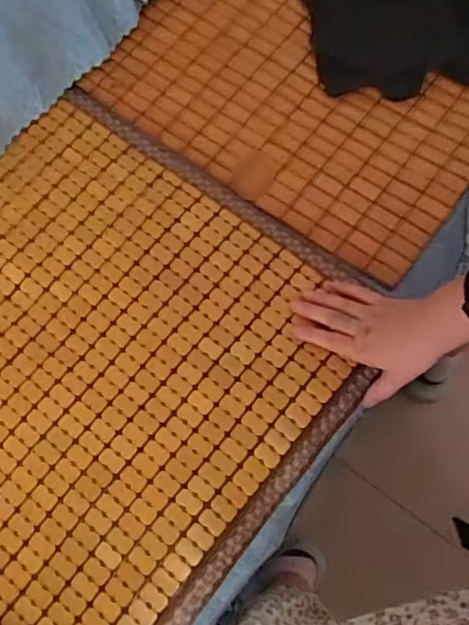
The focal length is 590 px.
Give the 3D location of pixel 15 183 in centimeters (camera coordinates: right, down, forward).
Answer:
(-27.6, -15.7, 73.9)

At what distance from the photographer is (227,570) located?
0.561 meters

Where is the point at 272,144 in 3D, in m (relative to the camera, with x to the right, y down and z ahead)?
(0.046, -0.210, 0.781)

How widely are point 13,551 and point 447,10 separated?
0.941 metres

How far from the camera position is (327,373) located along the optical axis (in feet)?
2.130

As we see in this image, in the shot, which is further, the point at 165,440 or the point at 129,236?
the point at 129,236

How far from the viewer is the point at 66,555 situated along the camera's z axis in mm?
555

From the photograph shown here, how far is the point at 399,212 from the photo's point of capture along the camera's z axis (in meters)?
0.743

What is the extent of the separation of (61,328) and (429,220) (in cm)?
45.5

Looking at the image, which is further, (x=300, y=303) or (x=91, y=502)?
(x=300, y=303)

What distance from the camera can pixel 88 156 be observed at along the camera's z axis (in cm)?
76.0

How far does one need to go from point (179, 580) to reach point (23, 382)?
270 mm

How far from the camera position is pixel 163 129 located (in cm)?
79.0

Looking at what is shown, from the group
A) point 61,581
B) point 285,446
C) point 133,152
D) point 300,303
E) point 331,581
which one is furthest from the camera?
point 331,581

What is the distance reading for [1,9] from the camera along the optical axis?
66.6cm

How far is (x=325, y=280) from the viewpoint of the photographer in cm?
69.4

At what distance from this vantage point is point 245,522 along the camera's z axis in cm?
58.4

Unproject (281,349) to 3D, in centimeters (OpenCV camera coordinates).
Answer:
(5.0, 4.4, 65.5)

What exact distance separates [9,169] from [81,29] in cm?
19.5

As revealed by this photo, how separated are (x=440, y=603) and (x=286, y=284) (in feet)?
1.179

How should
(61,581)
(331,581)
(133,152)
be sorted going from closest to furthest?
1. (61,581)
2. (133,152)
3. (331,581)

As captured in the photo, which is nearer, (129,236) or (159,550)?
(159,550)

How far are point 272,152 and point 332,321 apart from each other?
0.814ft
